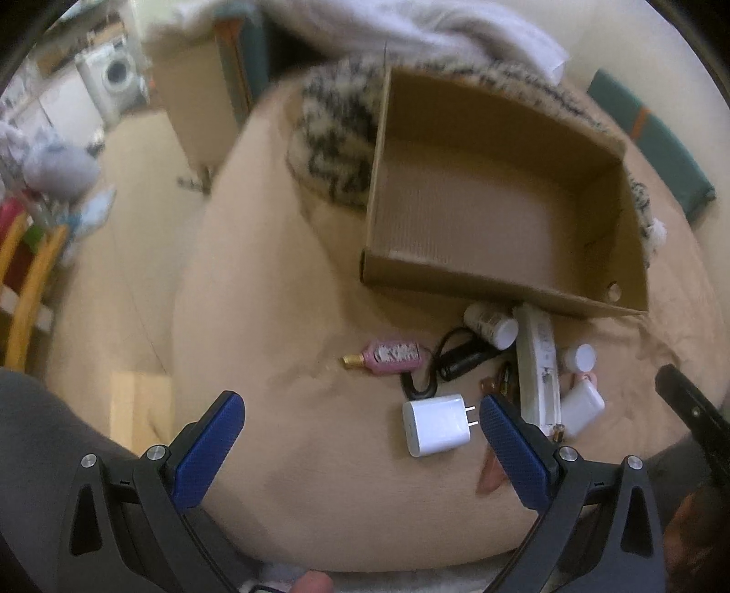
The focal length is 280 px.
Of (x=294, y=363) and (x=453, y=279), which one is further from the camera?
(x=294, y=363)

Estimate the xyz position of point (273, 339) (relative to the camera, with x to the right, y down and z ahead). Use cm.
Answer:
(-7.5, 2.5, 23.0)

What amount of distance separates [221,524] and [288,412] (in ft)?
0.413

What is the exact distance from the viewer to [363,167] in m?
0.261

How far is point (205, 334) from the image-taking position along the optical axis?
0.228 meters

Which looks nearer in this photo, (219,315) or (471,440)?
(471,440)

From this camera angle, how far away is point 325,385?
219mm

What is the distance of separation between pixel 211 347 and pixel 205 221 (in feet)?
0.516

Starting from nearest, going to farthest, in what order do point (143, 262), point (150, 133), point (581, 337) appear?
1. point (581, 337)
2. point (143, 262)
3. point (150, 133)

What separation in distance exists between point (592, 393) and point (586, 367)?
29 millimetres

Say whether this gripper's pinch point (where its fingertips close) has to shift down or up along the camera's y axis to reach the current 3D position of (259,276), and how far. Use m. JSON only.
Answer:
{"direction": "up", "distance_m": 0.067}

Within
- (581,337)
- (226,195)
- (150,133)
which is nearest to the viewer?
(581,337)

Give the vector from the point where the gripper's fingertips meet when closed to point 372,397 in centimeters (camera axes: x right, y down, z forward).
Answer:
(0.9, 3.5, 8.8)

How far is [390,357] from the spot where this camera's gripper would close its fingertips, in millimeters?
95

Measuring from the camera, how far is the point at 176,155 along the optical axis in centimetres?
97.6

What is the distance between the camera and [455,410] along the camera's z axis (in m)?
0.197

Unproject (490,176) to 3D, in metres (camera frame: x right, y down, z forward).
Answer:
(0.150, -0.156, 0.278)

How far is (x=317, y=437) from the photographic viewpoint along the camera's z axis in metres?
0.204

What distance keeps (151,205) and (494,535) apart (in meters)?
1.364

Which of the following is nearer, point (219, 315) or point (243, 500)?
point (243, 500)

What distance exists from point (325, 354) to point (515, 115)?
28.3cm

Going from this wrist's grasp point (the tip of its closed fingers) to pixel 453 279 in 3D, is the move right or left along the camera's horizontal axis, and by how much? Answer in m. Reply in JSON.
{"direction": "right", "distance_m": 0.066}

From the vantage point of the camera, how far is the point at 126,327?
2.240ft

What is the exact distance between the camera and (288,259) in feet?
0.849

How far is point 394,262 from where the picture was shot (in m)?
0.175

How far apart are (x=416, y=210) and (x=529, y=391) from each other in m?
0.205

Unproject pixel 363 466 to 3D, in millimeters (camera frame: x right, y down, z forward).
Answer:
(1, 123, 197)
